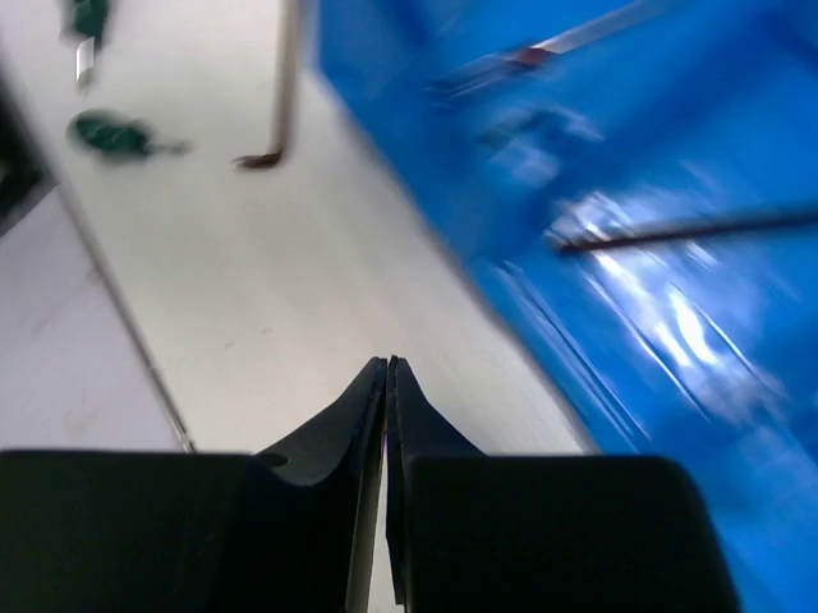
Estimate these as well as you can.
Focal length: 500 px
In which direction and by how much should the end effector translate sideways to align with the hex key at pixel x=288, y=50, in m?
Left: 0.088 m.
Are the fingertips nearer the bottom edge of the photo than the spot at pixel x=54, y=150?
Yes.
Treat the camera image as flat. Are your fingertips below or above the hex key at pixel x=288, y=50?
Below.
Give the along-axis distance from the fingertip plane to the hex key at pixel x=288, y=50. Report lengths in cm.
31.0 cm.
